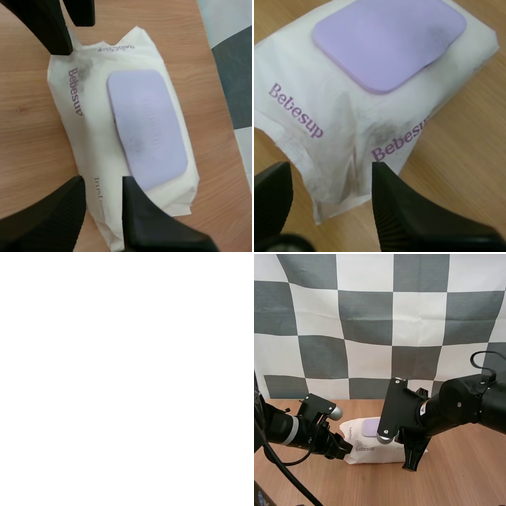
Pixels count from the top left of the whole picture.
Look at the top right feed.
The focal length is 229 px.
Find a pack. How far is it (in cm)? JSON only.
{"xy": [340, 117], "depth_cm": 12.8}
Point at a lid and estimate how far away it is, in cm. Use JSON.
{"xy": [389, 33], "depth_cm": 14.9}
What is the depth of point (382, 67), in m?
0.136
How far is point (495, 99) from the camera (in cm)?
24.7
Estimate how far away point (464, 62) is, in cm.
16.5
